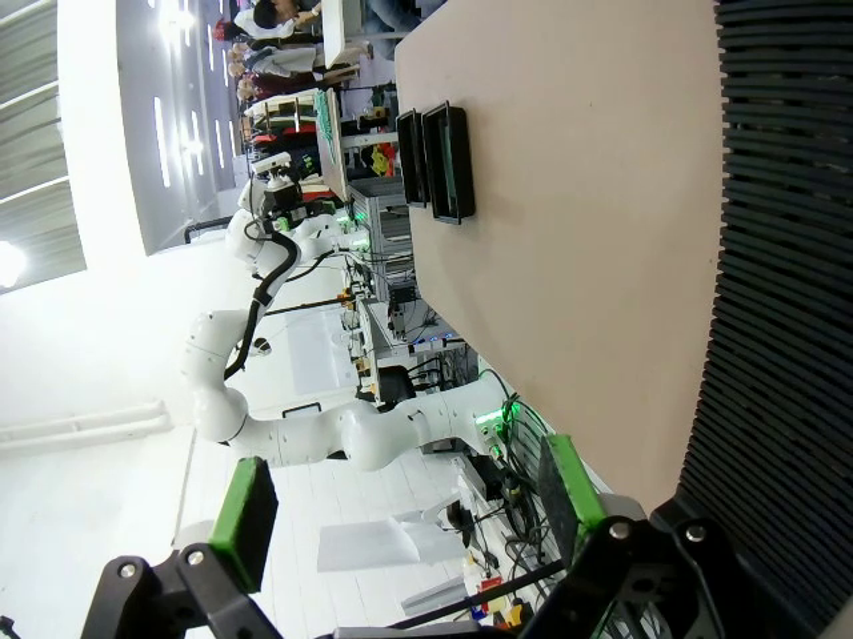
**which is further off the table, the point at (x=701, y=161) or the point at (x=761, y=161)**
The point at (x=761, y=161).

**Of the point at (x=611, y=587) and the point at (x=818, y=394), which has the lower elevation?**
The point at (x=818, y=394).

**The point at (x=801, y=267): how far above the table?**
0.018 m.

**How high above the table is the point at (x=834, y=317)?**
0.018 m.

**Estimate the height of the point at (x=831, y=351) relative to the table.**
0.016 m.

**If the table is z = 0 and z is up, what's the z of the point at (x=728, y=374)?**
0.018 m.

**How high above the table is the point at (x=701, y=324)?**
0.000 m.

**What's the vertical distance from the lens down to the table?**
0.273 m.

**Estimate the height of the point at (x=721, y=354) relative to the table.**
0.019 m.

